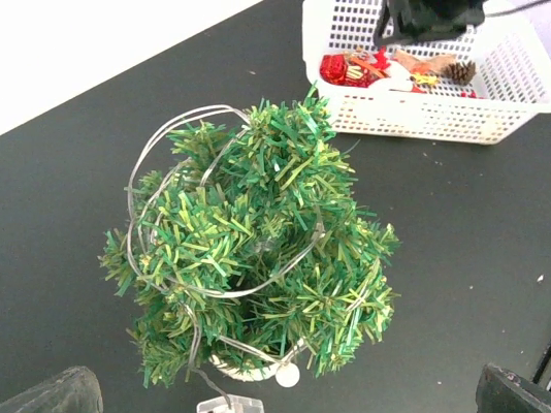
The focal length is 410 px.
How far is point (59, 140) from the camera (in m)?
0.557
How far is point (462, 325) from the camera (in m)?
0.468
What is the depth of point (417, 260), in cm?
50.7
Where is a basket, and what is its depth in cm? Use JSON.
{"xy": [515, 83], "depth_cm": 61.1}
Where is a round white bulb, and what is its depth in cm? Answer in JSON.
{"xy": [288, 376], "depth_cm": 26.1}
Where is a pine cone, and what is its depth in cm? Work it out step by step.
Location: (459, 71)
Edges: (445, 75), (476, 73)
Apparent size = √((476 - 445)² + (75 - 73)²) = 31 px
Actual size ≈ 4.9 cm
Distance from the camera = focal length · actual size / apparent size = 410 · 4.9 / 31 = 64.8 cm
